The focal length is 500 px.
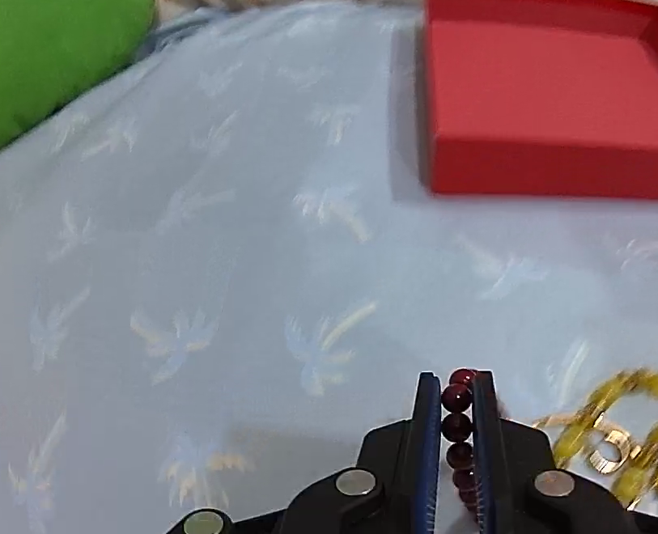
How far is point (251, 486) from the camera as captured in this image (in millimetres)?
184

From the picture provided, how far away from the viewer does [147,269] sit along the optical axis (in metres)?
0.27

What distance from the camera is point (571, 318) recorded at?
0.711 ft

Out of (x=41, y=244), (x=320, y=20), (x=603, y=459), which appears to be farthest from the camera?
(x=320, y=20)

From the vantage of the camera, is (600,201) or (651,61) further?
(651,61)

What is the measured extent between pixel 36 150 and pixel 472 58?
15.35 inches

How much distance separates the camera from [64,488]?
0.614 ft

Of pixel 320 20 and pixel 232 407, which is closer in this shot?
pixel 232 407

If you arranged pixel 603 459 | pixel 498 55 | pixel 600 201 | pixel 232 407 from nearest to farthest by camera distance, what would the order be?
pixel 603 459 < pixel 232 407 < pixel 600 201 < pixel 498 55

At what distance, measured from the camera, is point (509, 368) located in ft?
0.67

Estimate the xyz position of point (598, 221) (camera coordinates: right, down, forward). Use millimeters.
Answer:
(157, -27, 262)

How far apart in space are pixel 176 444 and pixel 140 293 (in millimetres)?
92

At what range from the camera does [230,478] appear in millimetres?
187

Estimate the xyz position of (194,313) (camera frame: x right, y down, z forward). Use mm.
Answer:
(-69, 23, 246)

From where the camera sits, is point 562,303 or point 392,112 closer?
point 562,303

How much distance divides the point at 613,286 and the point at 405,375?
120 mm

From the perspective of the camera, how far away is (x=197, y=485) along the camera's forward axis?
186mm

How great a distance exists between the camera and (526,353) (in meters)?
0.21

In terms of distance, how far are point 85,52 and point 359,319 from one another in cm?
40.9

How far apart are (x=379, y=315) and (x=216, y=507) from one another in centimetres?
11.5

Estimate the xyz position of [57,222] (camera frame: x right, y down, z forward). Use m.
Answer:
(-0.192, -0.029, 0.308)

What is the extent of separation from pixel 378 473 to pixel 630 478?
0.14 meters

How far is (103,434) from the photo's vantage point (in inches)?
8.06
